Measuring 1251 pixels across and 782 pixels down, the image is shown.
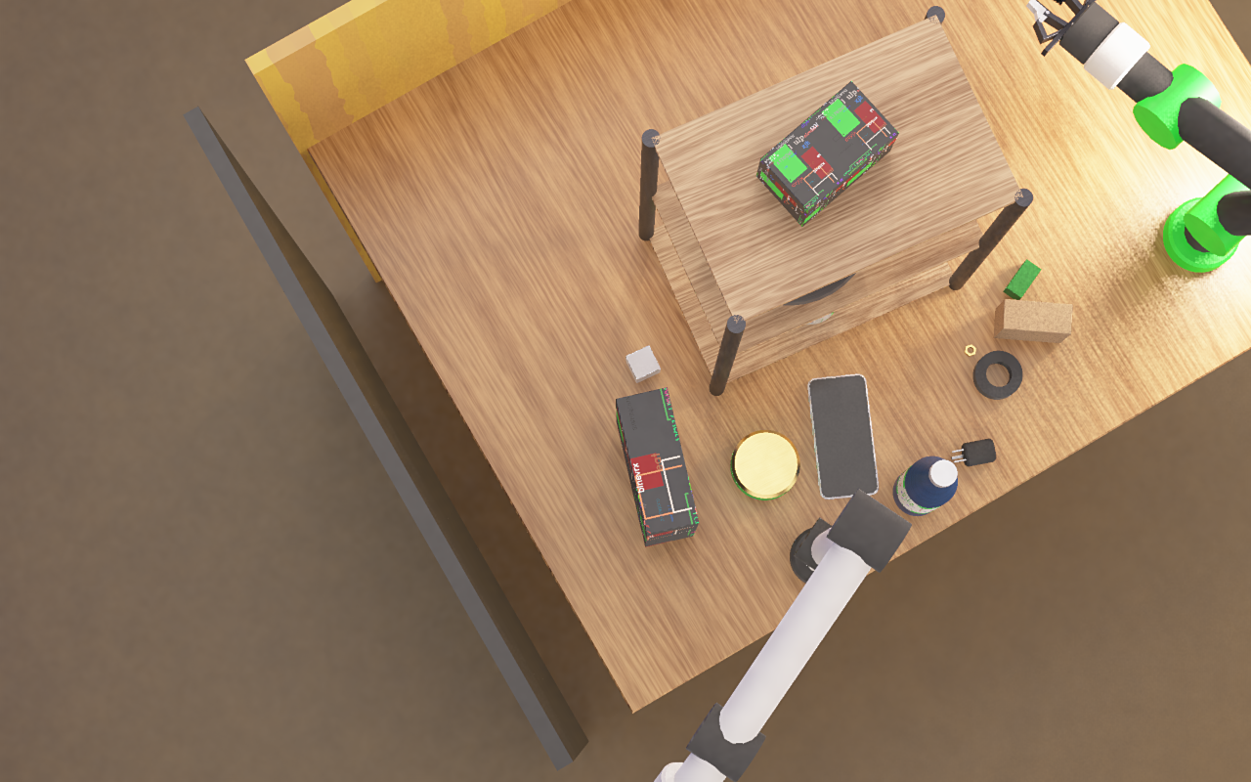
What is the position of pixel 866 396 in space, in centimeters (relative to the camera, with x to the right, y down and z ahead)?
(30.1, 0.7, 270.6)

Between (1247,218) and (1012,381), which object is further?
(1012,381)

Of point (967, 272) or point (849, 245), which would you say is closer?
point (849, 245)

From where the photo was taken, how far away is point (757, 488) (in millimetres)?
2663

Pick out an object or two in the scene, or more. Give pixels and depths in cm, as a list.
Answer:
- can (765, 464): 266.7 cm
- block (642, 364): 268.7 cm

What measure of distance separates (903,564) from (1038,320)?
972 mm

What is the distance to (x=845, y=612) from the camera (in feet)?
11.62

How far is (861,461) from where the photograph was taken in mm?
2694

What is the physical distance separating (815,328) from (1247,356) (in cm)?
119.1

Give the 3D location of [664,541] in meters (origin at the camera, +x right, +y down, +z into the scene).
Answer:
(0.047, 0.184, 2.654)

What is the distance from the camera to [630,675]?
8.743 ft

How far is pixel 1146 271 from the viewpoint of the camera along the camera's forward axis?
2737mm

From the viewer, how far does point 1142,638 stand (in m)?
3.54

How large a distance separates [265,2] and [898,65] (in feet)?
5.55

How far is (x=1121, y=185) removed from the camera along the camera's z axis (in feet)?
9.03

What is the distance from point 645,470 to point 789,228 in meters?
0.38

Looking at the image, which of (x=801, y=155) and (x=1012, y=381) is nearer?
(x=801, y=155)

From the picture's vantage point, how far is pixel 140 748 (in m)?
3.51
